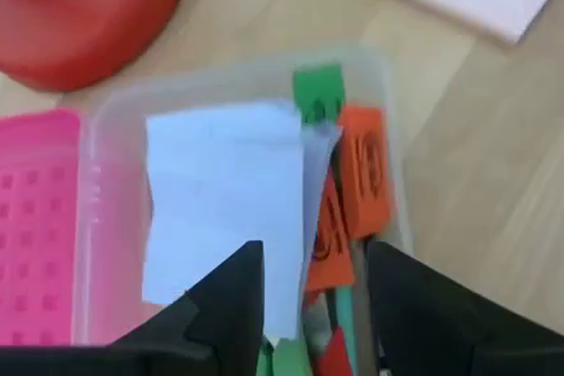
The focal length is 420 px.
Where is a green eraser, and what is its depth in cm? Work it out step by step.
Location: (316, 89)
Edge pixels: (315, 66), (323, 120)
Apparent size = √((323 - 315)² + (120 - 66)²) = 55 px
True size ≈ 2.2 cm
Distance = focal length × true size / apparent size = 420 × 2.2 / 55 = 16.8 cm
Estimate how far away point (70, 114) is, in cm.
20.1
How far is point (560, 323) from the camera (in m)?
0.151
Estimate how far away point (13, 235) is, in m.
0.218
